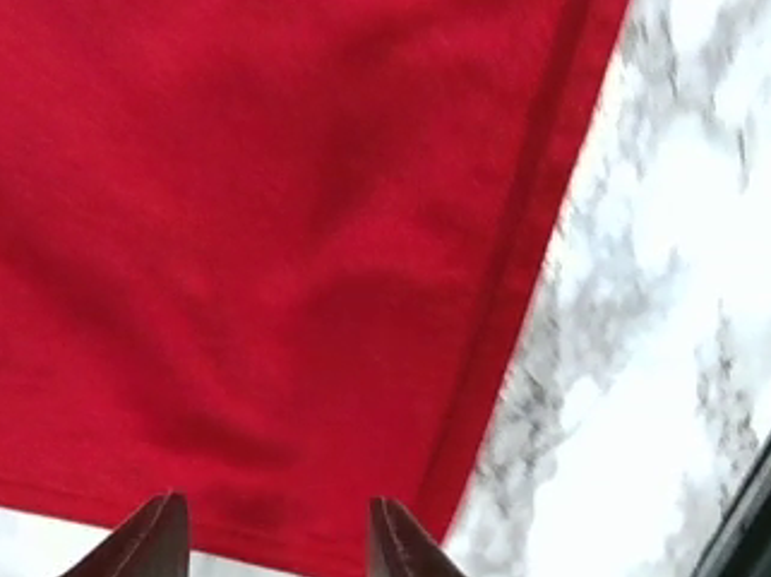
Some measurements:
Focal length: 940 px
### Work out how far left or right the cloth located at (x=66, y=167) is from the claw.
left by 4.4 centimetres

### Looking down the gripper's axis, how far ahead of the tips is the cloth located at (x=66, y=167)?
8.1 centimetres

